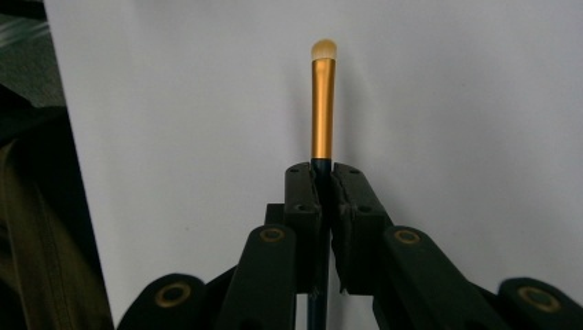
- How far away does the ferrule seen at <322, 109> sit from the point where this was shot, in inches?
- Approximately 3.5 inches.
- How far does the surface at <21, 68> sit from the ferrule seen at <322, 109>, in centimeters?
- Approximately 128.0 centimeters.
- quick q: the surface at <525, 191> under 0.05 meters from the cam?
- No.
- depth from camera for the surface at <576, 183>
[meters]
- Approximately 0.112 meters.
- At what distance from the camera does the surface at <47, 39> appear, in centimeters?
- Approximately 95.7 centimeters.
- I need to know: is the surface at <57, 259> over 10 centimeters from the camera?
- Yes.
